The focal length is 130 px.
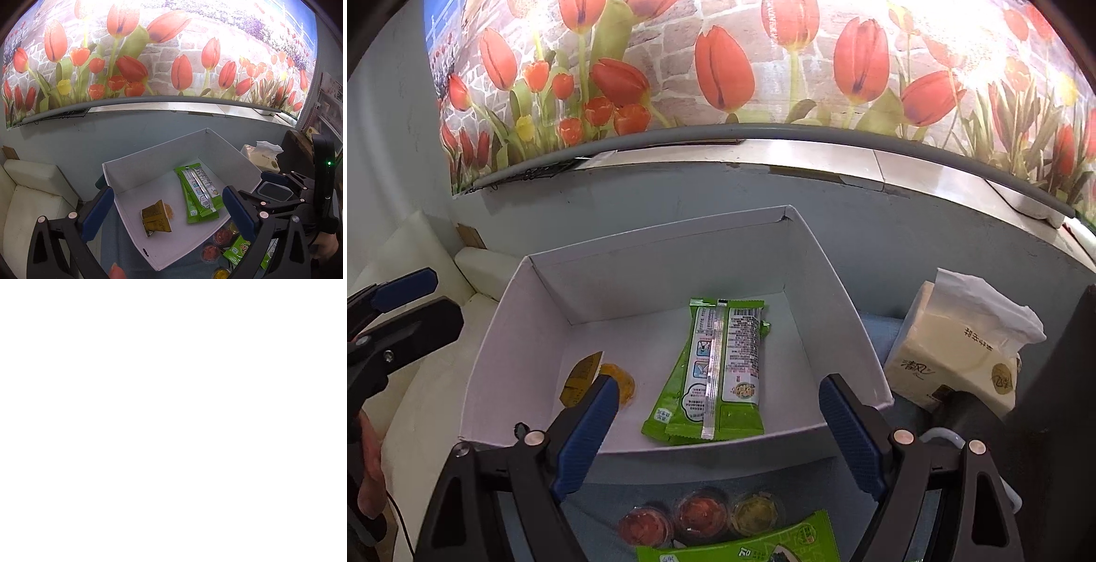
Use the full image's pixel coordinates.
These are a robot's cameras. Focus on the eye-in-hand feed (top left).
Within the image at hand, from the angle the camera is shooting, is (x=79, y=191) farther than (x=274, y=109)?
Yes

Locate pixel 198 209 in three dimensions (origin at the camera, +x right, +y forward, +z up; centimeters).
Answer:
(6.6, 27.4, -13.8)

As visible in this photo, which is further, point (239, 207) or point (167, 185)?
point (167, 185)

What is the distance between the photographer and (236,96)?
1.261ft

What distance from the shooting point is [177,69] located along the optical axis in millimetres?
300

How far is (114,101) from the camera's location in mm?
312

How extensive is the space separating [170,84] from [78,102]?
0.265 meters

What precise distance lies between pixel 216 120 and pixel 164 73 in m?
0.244

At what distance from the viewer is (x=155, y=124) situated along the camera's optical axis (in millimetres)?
426

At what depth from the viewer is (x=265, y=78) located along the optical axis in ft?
1.119

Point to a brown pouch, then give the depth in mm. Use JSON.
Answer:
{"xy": [156, 219], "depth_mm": 234}

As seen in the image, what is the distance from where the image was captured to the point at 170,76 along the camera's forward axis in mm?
310

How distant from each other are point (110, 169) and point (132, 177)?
0.214 ft

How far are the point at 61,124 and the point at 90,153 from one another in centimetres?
16.8

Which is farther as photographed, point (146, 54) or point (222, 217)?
point (222, 217)

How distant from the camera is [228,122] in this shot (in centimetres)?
44.9

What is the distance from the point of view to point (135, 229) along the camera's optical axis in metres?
0.245

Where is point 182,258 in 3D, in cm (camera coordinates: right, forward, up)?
(2.8, 20.4, -23.0)
